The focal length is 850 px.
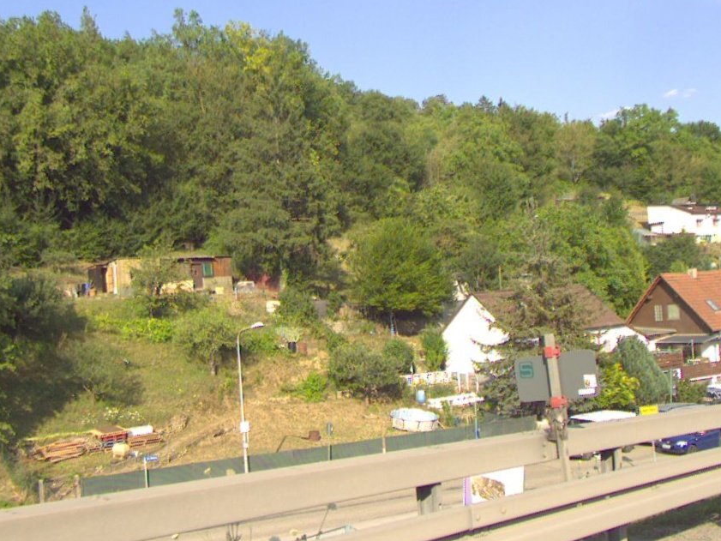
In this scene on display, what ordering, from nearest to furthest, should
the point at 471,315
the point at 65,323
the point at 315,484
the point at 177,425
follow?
the point at 315,484 → the point at 177,425 → the point at 65,323 → the point at 471,315

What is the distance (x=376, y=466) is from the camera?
132 feet

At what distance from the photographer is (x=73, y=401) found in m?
43.9

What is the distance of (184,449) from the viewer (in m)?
42.4

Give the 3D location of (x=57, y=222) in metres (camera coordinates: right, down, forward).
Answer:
(-25.53, -3.97, 69.36)

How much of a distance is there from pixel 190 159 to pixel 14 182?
15268 mm

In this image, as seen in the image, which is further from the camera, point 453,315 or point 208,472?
point 453,315

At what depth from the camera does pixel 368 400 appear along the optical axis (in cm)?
5380

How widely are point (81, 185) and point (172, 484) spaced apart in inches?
1449

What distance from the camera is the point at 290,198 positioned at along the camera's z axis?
209ft

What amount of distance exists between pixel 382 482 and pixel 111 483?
41.1ft

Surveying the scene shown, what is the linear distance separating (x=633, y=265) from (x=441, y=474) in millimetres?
44458

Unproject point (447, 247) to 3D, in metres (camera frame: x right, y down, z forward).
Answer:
(7.64, -2.02, 80.50)

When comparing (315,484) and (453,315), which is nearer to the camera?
(315,484)

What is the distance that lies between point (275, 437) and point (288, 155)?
125 ft

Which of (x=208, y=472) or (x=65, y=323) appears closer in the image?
(x=208, y=472)

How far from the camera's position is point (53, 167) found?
64.1m

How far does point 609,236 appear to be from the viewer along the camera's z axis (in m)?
74.4

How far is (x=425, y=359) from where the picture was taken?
6179 centimetres

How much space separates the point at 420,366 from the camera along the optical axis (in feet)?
199

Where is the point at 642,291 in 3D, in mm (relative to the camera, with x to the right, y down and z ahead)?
(24193, 1905, 78812)

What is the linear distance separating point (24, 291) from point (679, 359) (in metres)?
44.2

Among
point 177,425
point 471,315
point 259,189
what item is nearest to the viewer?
point 177,425
